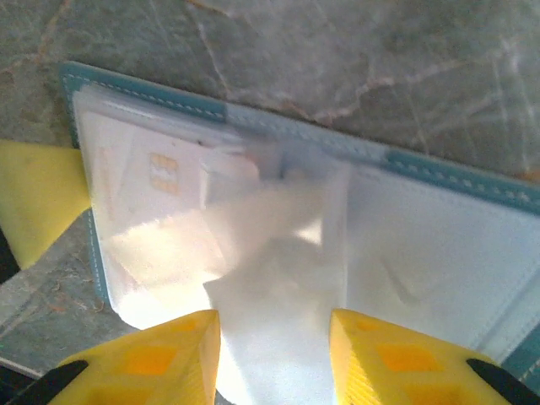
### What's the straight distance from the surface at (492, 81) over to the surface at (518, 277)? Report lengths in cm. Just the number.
4.6

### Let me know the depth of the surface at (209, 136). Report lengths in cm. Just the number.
8.6

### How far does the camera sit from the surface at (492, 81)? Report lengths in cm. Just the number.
6.7

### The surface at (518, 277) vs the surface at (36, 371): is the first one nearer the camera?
Yes.

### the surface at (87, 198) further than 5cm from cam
Yes.

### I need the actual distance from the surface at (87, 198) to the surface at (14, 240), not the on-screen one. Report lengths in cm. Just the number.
2.6

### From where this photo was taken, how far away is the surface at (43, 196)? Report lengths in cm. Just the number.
9.2

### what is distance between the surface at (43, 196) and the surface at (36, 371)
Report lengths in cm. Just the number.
23.8

